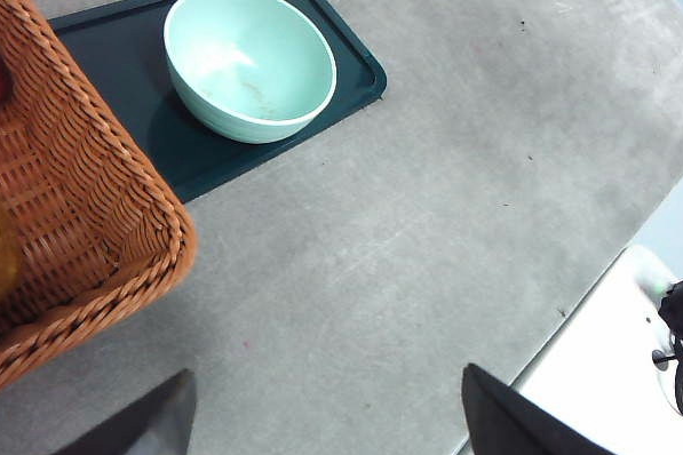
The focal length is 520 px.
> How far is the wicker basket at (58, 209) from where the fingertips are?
10.3 in
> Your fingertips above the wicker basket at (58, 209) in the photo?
no
